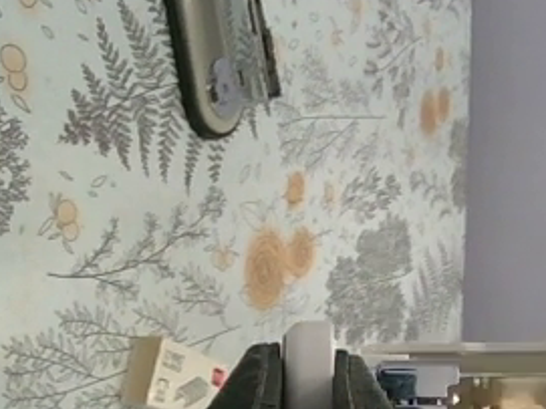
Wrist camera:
Prompt: If I'm looking through this camera, how far away is the spot at column 154, row 180?
Response: The spot at column 154, row 180 has a depth from the camera of 35.6 centimeters.

Prompt: If I'm looking through this camera, how far away is the spot at column 327, row 403?
Response: The spot at column 327, row 403 has a depth from the camera of 12.8 centimeters.

Prompt: If I'm looking through this camera, how far away is the spot at column 301, row 182?
Response: The spot at column 301, row 182 has a depth from the camera of 47.4 centimeters.

